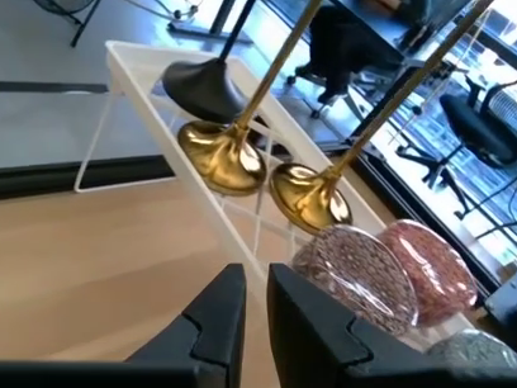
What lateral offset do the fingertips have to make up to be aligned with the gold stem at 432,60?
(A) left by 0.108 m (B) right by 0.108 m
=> B
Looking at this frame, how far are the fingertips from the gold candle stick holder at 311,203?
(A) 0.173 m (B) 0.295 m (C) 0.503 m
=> A
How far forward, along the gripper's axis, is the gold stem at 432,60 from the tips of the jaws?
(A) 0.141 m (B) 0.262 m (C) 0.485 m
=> A
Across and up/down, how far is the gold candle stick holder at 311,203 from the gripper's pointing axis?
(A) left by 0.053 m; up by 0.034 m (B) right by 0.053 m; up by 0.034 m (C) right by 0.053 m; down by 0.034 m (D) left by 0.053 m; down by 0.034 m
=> C
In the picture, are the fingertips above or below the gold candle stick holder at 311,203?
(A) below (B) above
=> A
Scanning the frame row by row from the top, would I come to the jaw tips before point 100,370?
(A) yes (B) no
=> A
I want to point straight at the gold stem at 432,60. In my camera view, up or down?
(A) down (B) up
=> B
